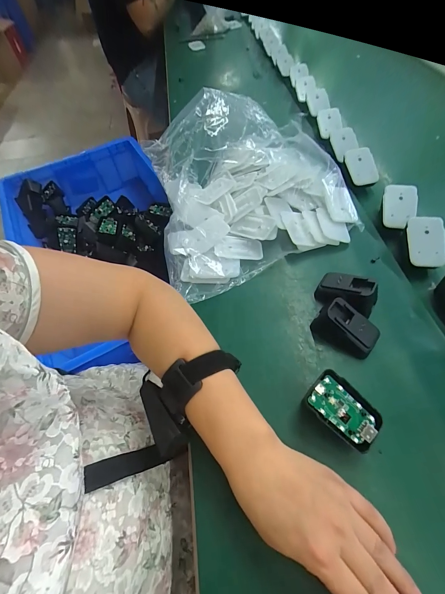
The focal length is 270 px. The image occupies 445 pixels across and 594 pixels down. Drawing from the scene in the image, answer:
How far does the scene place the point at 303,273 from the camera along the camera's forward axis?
36.9 centimetres

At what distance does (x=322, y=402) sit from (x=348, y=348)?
0.08 meters

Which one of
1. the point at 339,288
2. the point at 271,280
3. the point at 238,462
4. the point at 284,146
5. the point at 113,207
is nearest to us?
the point at 238,462

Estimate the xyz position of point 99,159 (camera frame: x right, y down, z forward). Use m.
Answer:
(-0.336, -0.375, 0.746)

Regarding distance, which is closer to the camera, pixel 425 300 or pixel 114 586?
pixel 114 586

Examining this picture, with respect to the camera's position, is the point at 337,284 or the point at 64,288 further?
the point at 337,284

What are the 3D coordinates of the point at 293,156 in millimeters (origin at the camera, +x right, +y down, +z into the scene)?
(106, -210, 408)

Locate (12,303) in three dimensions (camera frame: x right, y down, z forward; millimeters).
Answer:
(-140, 4, 182)

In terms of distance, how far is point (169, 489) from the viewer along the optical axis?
0.33 metres

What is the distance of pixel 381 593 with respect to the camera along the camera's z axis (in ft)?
0.60

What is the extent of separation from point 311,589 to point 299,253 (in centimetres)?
33.9

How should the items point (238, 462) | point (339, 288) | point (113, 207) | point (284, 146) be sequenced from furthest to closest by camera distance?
point (113, 207), point (284, 146), point (339, 288), point (238, 462)

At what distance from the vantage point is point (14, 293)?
18.3 cm

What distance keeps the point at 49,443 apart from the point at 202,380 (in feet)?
0.39

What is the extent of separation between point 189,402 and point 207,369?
0.03 metres

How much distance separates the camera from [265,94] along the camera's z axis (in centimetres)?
66.0

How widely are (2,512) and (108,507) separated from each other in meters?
0.12

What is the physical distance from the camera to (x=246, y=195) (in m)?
0.41

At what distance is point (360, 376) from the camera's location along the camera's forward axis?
0.972ft

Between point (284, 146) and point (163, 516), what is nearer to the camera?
point (163, 516)

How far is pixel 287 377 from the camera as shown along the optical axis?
294mm

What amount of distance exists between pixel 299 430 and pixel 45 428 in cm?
21.8

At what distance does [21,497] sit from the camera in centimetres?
17.1
